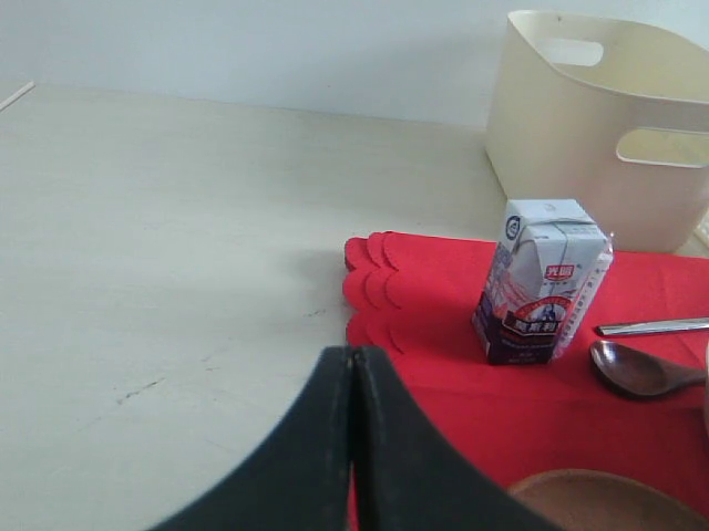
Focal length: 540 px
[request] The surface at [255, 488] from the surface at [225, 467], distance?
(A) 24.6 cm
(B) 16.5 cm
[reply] (A) 24.6 cm
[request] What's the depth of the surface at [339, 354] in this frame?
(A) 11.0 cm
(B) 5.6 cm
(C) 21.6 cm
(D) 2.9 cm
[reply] (A) 11.0 cm
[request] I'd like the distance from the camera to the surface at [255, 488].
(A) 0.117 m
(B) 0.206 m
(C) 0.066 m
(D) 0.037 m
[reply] (C) 0.066 m
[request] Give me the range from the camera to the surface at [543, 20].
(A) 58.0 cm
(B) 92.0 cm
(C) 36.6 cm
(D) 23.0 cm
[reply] (A) 58.0 cm
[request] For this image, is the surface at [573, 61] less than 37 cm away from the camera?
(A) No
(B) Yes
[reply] (A) No
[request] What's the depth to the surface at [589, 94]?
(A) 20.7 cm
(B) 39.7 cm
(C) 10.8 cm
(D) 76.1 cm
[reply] (B) 39.7 cm
